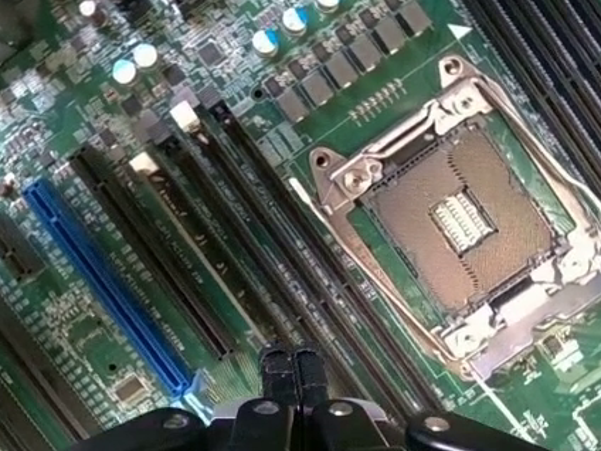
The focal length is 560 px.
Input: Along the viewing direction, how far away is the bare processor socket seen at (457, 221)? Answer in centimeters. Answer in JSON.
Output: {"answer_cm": 20.5}
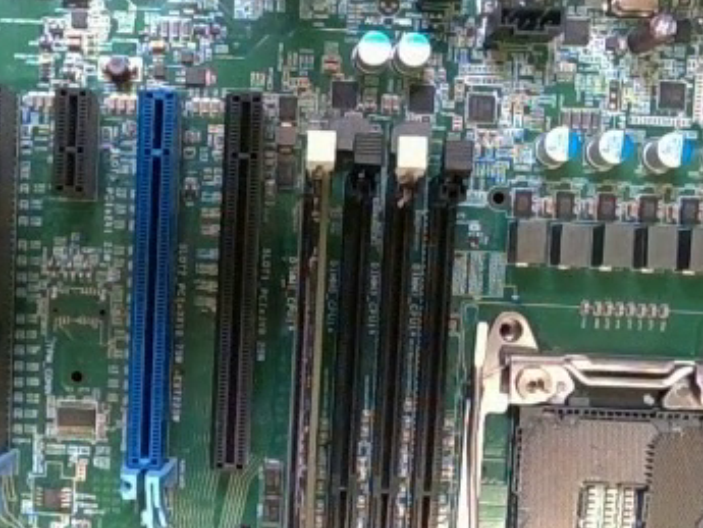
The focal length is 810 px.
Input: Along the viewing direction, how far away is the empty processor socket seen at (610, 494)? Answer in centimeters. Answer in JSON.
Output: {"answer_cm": 20.3}
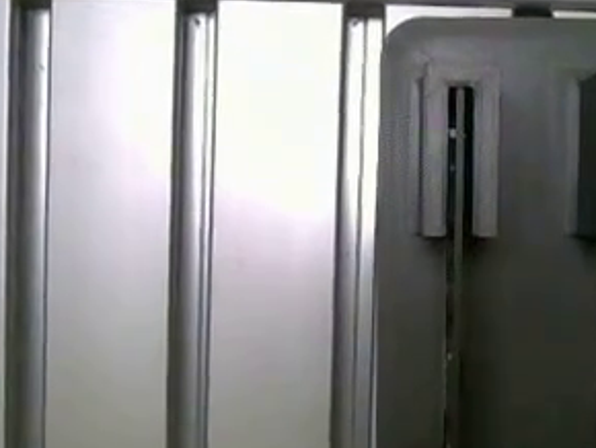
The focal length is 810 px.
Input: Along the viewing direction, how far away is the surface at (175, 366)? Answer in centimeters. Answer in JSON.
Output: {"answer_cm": 19.5}
